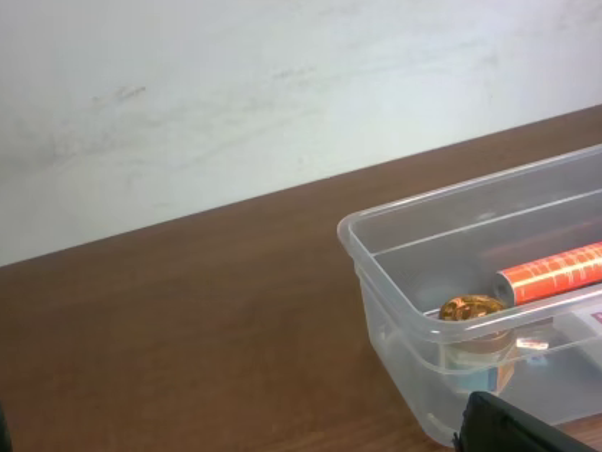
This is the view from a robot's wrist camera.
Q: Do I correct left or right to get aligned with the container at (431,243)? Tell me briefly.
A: The side of the gripper that the container at (431,243) is on is the right.
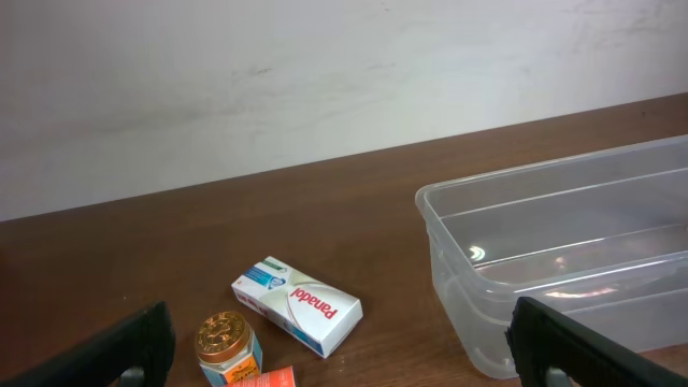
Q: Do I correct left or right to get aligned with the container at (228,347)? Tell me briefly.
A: The side of the gripper that the container at (228,347) is on is the left.
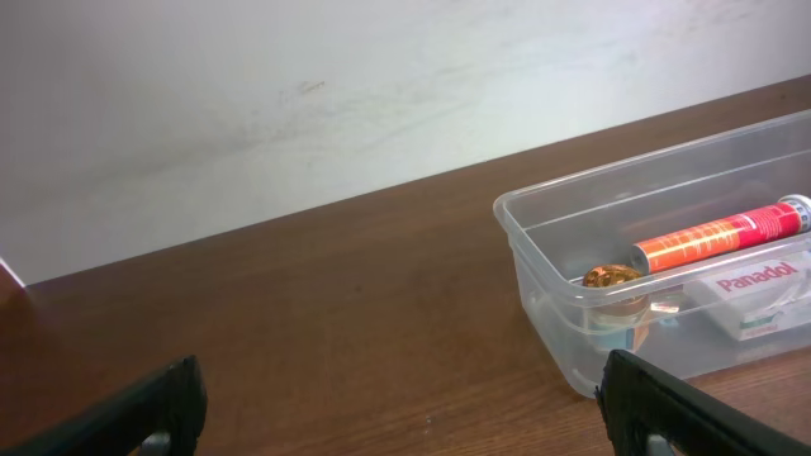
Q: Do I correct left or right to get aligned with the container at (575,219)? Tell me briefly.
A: The side of the gripper that the container at (575,219) is on is the right.
